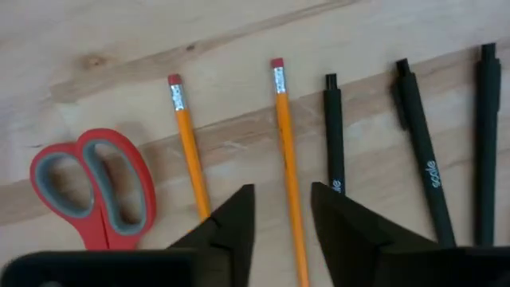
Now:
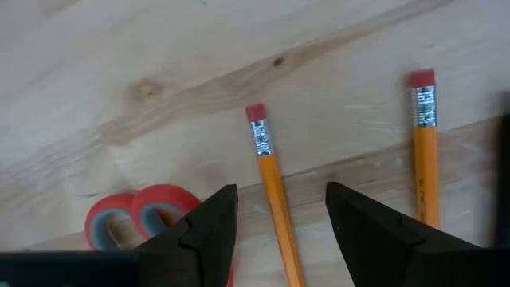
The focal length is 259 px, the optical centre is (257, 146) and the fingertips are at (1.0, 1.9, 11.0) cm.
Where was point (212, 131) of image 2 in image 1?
[143, 93]
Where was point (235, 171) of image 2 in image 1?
[159, 124]
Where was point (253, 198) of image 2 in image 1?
[172, 145]
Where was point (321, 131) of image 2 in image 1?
[220, 96]
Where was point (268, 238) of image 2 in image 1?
[183, 178]
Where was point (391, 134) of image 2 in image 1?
[263, 100]
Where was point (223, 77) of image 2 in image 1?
[152, 55]
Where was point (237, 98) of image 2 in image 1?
[162, 71]
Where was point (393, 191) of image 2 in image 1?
[267, 140]
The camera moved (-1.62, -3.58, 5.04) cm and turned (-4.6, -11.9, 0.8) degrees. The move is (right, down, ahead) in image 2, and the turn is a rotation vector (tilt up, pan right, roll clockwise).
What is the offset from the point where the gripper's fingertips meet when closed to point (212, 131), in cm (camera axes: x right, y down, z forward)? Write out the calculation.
In image 1: (143, 93)
Lens distortion: small
Corrected for the turn = (143, 93) rotated by (4.6, 11.9, -0.8) degrees = (200, 76)
Parallax in y = 76 − 131 = -55 px
Pixels from centre = 76 − 146 = -70 px
Depth = (focal length × move down − pixels from centre × move ahead) ÷ parallax = (259 × (-3.58) − (-70) × 5.04) ÷ (-55) = (-927.22 − (-352.8)) ÷ (-55) = -574.42 ÷ (-55) = 10.4 cm
Right of the camera = (x − centre x) × depth ÷ focal length = (212 − 257) × 10.4 ÷ 259 = -1.8 cm
Down from the camera = (y − centre y) × depth ÷ focal length = (131 − 146) × 10.4 ÷ 259 = -0.6 cm
Offset = (right, down, depth) − fingertips = (-1.8, -0.6, 10.4) − (1.0, 1.9, 11.0) = (-2.8, -2.5, -0.6) cm
Between the fingers? no
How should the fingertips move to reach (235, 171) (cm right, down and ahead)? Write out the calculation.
In image 1: (159, 124)
Lens distortion: small
Corrected for the turn = (159, 124) rotated by (4.6, 11.9, -0.8) degrees = (216, 106)
Parallax in y = 106 − 171 = -65 px
Pixels from centre = 106 − 146 = -40 px
Depth = (focal length × move down − pixels from centre × move ahead) ÷ parallax = (259 × (-3.58) − (-40) × 5.04) ÷ (-65) = (-927.22 − (-201.6)) ÷ (-65) = -725.62 ÷ (-65) = 11.2 cm
Right of the camera = (x − centre x) × depth ÷ focal length = (235 − 257) × 11.2 ÷ 259 = -1.0 cm
Down from the camera = (y − centre y) × depth ÷ focal length = (171 − 146) × 11.2 ÷ 259 = 1.1 cm
Offset = (right, down, depth) − fingertips = (-1.0, 1.1, 11.2) − (1.0, 1.9, 11.0) = (-2.0, -0.8, 0.2) cm
Between the fingers? yes
